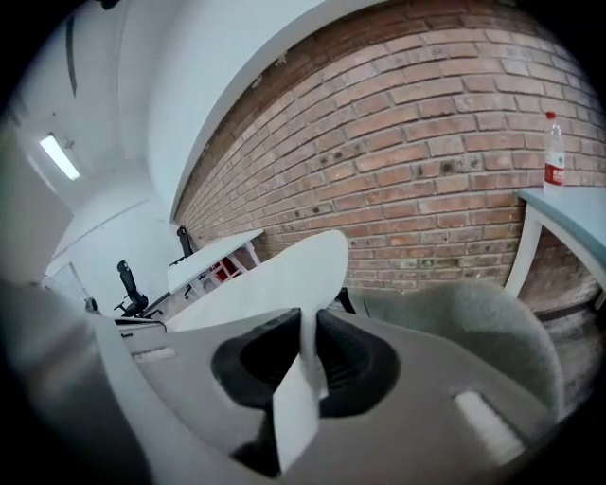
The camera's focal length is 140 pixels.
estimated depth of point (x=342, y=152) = 45.0 centimeters.
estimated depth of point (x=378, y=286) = 64.4 centimeters.
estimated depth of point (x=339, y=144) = 44.0 centimeters.
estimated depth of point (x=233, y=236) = 110.2 centimeters.
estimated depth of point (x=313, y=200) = 60.4 centimeters.
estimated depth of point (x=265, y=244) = 96.1 centimeters.
